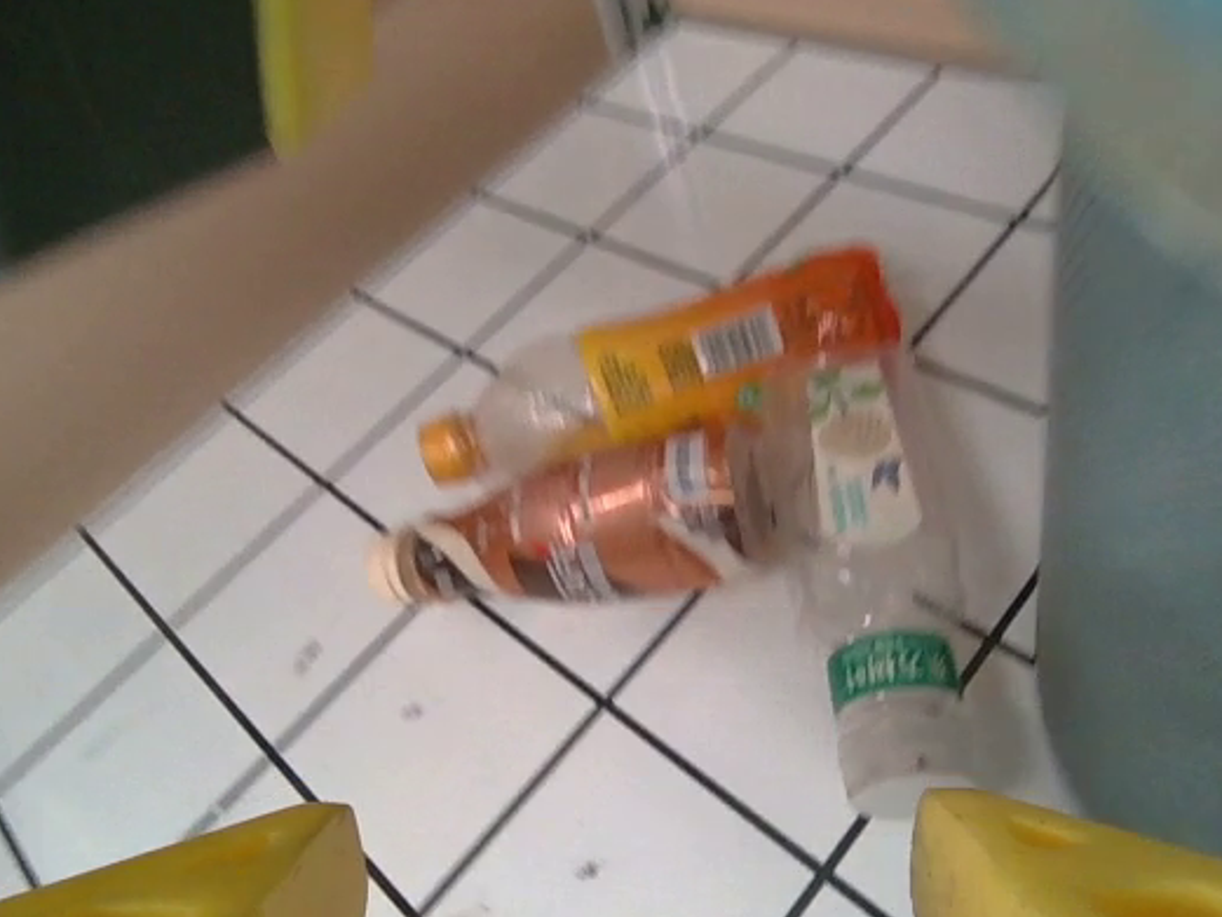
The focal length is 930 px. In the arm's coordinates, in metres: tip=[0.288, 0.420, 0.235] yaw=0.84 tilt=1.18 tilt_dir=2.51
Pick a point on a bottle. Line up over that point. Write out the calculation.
Bottle: pixel (650, 376)
Spot straight below the gripper: below the image
Error right in the image ≈ -0.028 m
Error up in the image ≈ 0.242 m
Image right, in the arm's axes = (cos(yaw), sin(yaw)) = (cos(0.84), sin(0.84)) = (0.667, 0.745)
Image up, in the arm's axes = (-sin(yaw), cos(yaw)) = (-0.745, 0.667)
Move = error right × image right + error up × image up = -0.028 × (0.667, 0.745) + 0.242 × (-0.745, 0.667) = (-0.199, 0.141) m
New position = tip + move = (0.288, 0.420) + (-0.199, 0.141) = (0.089, 0.561) m
Distance to move = √((-0.199)² + 0.141²) = 0.244 m
Already lined up (within 0.02 m)? 0.244 ≥ 0.02, so no
